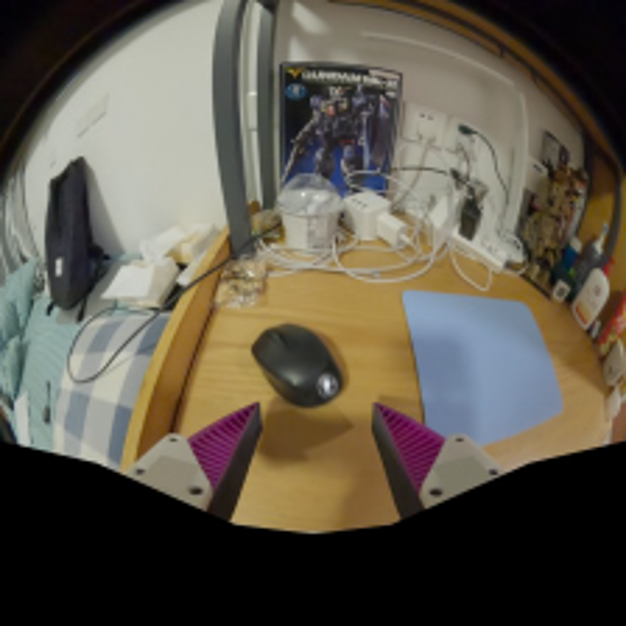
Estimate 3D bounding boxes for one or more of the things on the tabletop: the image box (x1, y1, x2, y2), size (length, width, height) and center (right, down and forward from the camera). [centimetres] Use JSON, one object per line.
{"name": "black computer mouse", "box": [252, 324, 341, 408], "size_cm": [8.4, 5.9, 3.7], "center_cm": [-1.6, 5.2, 22.4]}
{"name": "clear plastic bag", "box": [215, 257, 268, 307], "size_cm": [7.0, 6.1, 2.5], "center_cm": [-9.0, -3.6, 30.5]}

